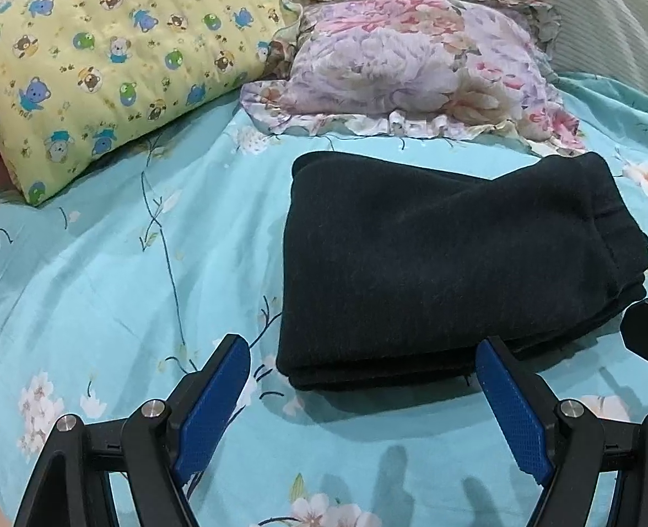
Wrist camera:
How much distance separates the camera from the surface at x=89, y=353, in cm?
19.0cm.

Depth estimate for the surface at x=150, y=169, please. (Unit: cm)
33.5cm.

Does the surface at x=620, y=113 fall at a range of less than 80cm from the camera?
Yes.

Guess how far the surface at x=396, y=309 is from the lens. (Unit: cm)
14.6cm.

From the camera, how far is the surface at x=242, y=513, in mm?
130mm.

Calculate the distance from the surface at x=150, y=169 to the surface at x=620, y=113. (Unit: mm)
691mm.

